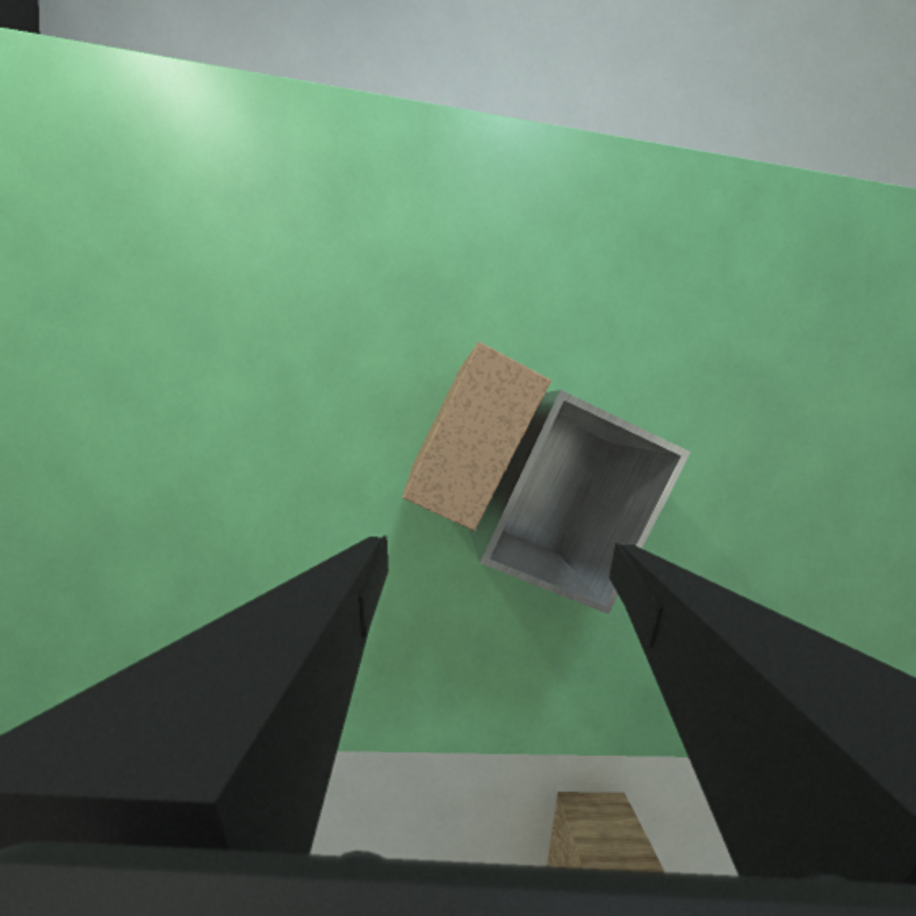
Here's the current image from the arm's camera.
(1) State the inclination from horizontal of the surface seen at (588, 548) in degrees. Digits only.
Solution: 90
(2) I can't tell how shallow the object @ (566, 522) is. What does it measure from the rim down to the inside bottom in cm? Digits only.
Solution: 8.4
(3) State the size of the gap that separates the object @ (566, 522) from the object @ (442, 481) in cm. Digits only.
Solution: 1.4
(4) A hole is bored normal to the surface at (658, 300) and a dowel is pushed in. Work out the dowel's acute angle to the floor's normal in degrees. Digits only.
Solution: 0
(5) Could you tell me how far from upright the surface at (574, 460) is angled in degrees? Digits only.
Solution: 90
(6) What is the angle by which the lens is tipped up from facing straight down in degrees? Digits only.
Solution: 9
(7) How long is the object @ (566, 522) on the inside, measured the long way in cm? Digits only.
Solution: 10.5
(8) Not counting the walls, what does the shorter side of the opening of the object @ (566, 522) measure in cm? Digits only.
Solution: 8.2
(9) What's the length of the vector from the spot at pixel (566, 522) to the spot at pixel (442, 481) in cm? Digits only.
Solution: 16.6
